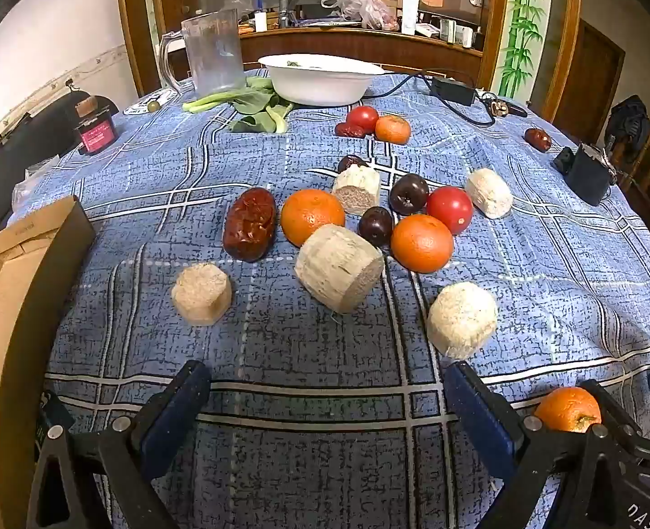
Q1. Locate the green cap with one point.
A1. The camera can't see the green cap from here.

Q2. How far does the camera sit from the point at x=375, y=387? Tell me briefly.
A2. Relative to the camera, the point at x=375, y=387 sits at a depth of 10.5 centimetres.

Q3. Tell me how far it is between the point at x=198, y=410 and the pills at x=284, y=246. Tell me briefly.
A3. I can't find the pills in this picture.

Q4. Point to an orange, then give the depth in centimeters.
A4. x=392, y=129, 22.2 centimetres

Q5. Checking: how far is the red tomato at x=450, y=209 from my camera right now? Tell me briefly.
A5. The depth of the red tomato at x=450, y=209 is 14.6 centimetres.

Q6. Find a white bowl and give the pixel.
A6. x=319, y=82

